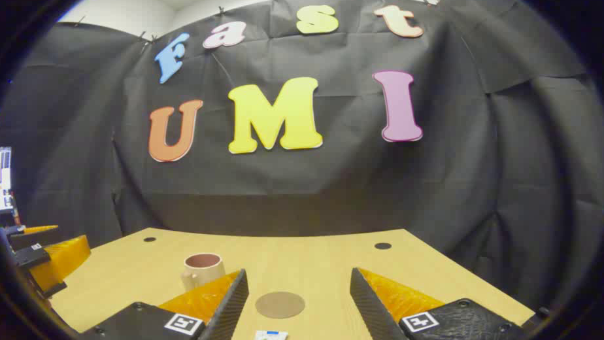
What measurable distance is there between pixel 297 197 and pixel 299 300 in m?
0.435

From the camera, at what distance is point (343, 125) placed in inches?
28.38

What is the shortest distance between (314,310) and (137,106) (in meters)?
1.245

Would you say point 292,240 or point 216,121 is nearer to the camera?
point 292,240

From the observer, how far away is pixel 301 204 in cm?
73.3

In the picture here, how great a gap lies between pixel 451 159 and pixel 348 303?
26.56 inches

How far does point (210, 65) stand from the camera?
81.1 cm

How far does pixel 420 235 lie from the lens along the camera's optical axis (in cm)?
68.3

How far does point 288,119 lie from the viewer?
754 mm

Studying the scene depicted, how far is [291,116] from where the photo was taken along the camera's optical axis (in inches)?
29.66

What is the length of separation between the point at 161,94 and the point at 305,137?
0.807m

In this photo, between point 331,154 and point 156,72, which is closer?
point 331,154

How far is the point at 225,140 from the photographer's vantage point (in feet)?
2.540

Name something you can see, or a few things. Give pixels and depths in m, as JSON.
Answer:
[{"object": "coaster", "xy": [280, 304], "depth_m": 0.324}]

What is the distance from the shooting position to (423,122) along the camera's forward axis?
2.180 ft

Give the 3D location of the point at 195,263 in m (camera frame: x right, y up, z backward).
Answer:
(-0.211, -0.206, -0.336)

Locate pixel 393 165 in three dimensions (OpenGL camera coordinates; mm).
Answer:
(324, 22, -690)

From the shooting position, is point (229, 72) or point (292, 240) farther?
point (229, 72)
